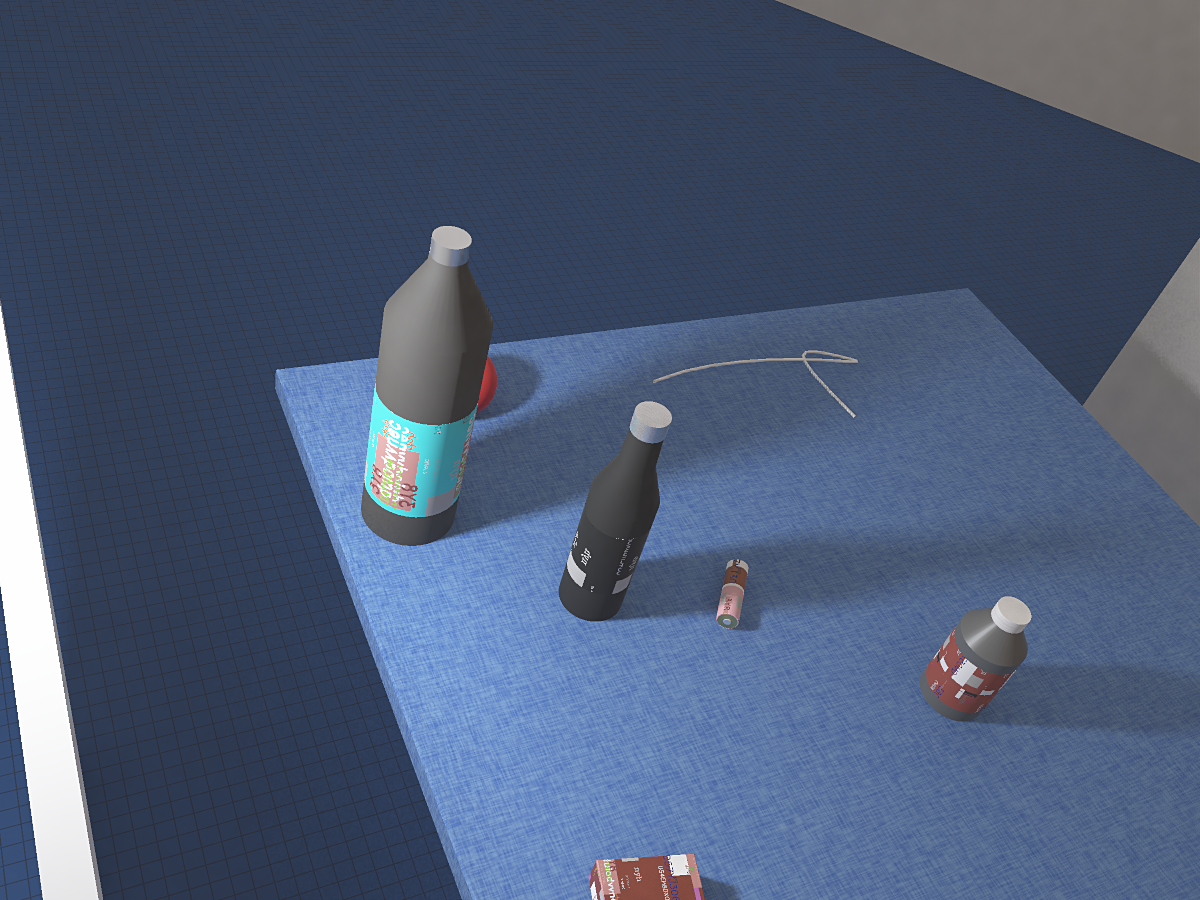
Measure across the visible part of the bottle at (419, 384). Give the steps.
True span ≈ 8.4 cm
Edge pixels: (376, 379), (479, 391)
Apparent span = √((479 − 376)² + (391 − 379)²) = 104 px
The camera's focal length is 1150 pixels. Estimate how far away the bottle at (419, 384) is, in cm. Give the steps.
Depth = focal length × true span ÷ apparent span = 1150 × 8.4 ÷ 104 = 92.9 cm
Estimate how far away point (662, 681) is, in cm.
100.6
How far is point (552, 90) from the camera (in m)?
3.101
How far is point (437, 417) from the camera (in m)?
0.941
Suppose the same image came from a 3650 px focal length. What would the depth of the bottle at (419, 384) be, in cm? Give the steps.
Depth = focal length × true span ÷ apparent span = 3650 × 8.4 ÷ 104 = 294.8 cm
